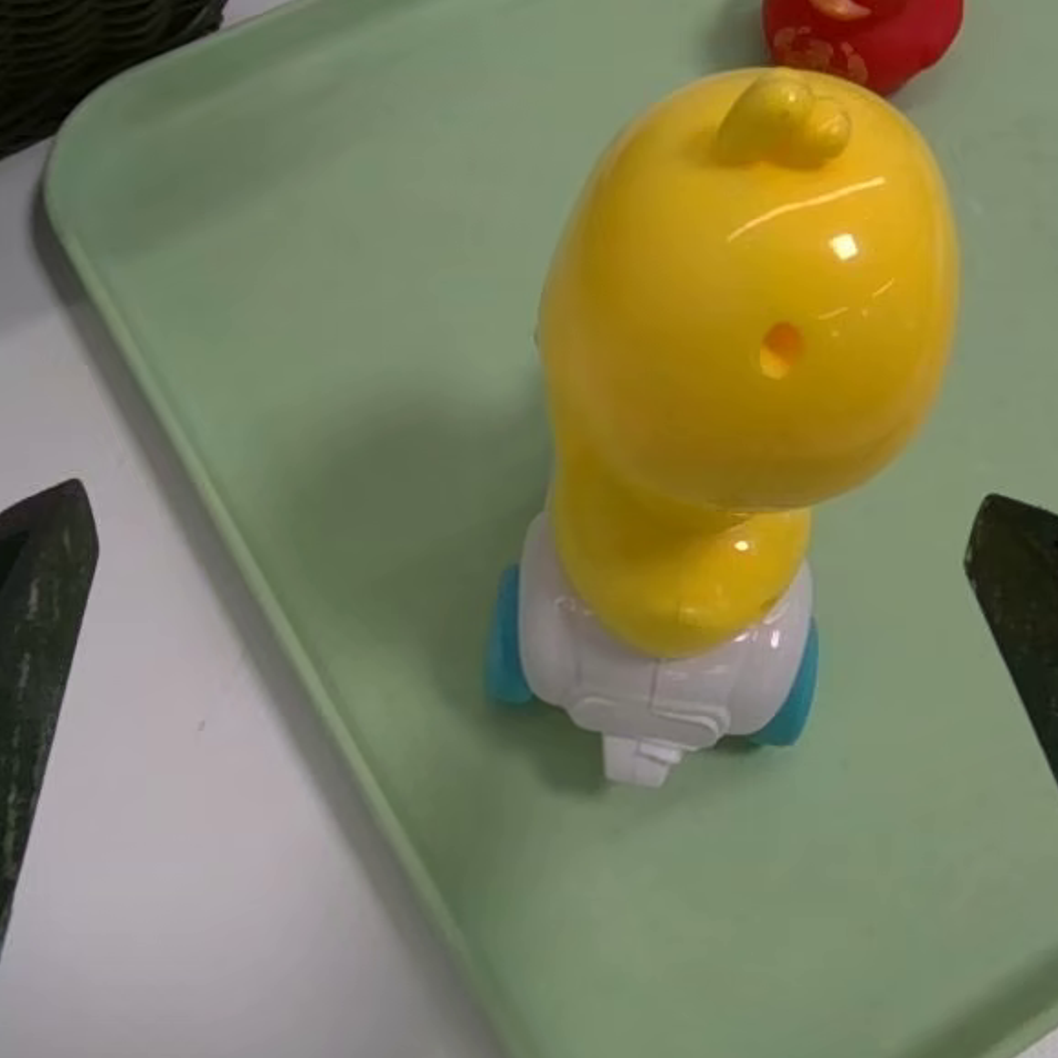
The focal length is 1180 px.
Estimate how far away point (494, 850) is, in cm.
21.0
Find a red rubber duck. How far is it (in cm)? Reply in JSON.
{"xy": [865, 0], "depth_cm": 25.2}
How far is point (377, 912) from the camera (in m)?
0.21
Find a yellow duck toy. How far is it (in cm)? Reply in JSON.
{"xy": [751, 287], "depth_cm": 12.3}
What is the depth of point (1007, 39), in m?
0.29
